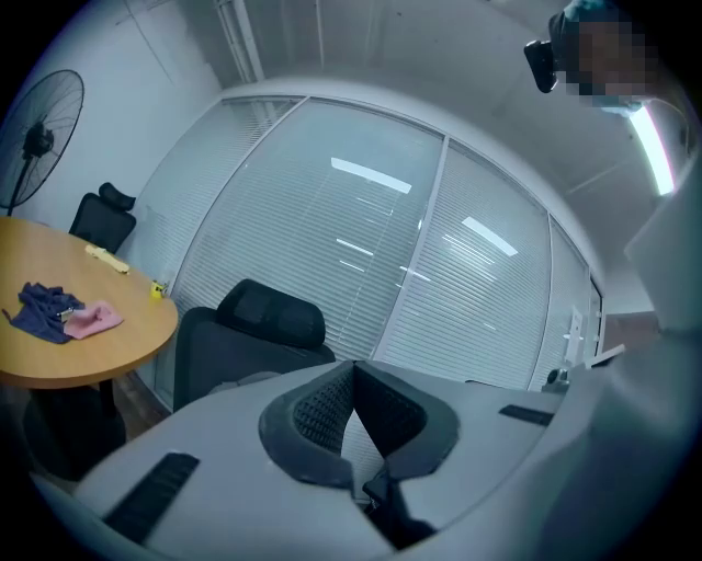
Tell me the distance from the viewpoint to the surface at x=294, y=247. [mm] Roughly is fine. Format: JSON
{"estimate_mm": 701}
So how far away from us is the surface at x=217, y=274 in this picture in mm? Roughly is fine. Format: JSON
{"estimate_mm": 653}
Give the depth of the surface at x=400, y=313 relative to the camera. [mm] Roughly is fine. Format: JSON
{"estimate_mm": 680}
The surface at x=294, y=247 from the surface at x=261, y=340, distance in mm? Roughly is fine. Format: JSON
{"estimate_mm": 410}
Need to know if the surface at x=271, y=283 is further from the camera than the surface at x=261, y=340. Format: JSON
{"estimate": true}
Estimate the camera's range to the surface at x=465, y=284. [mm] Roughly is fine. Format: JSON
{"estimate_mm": 714}
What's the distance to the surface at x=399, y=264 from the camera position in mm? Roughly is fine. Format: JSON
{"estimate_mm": 721}
